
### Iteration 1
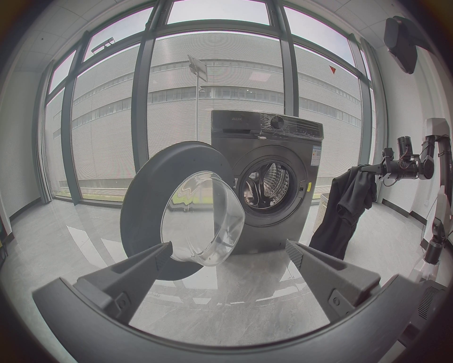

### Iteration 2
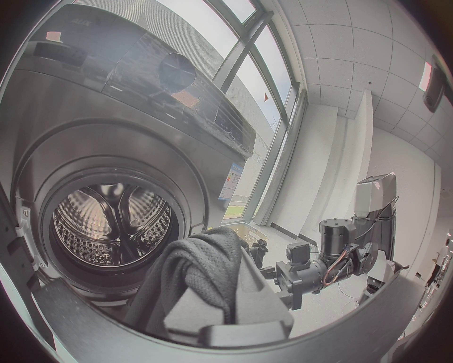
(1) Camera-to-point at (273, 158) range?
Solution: 1984 millimetres.
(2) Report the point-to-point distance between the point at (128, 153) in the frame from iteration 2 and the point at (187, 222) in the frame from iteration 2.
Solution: 210 millimetres.
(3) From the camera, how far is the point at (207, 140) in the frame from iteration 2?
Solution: 245 millimetres.
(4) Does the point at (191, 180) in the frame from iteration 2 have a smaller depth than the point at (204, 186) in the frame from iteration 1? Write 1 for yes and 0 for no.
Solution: 1
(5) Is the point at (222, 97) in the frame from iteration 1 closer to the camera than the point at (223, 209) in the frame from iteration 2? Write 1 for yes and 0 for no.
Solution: 0
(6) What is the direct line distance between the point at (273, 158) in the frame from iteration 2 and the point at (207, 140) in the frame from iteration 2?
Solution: 1953 millimetres.
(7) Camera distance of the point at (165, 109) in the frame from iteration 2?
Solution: 161 millimetres.
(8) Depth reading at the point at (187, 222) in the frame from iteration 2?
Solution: 298 millimetres.
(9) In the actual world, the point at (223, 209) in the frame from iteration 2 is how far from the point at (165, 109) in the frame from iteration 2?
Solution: 312 millimetres.
